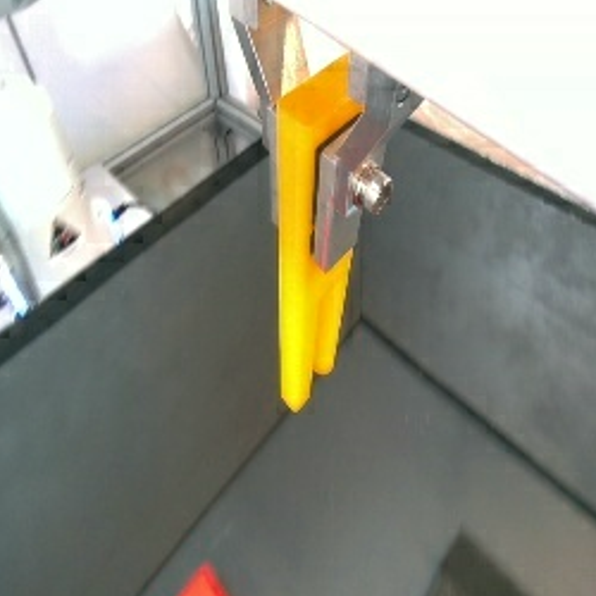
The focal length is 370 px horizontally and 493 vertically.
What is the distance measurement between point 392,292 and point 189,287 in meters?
0.270

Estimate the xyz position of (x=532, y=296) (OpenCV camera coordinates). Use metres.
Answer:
(0.270, -0.001, 0.432)

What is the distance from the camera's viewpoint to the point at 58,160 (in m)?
0.436

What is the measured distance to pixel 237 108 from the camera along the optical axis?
2.906 ft

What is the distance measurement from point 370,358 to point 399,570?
19.5cm

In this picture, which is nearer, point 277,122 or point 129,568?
point 277,122

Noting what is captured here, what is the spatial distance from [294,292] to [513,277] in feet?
1.236

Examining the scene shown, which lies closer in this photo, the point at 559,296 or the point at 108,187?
the point at 559,296

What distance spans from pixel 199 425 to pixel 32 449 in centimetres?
15.0

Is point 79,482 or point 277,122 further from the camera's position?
point 79,482

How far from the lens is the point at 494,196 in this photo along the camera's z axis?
0.458 meters

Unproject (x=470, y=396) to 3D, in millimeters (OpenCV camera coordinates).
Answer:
(211, 91, 457)

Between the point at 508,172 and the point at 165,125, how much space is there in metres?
0.709

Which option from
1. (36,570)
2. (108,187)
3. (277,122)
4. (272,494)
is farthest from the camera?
(108,187)

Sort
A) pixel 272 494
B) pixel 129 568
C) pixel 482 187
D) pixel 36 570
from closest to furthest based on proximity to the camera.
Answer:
pixel 36 570 < pixel 129 568 < pixel 272 494 < pixel 482 187

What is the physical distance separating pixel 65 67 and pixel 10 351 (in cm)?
53.1

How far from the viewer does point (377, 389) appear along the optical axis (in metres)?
0.481

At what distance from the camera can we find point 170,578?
372mm

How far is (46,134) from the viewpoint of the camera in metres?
0.413

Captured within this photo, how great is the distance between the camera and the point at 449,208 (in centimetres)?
48.3

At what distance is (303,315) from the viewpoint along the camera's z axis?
0.178m

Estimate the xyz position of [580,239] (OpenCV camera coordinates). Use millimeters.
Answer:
(310, -48, 414)

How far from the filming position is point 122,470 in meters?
0.355
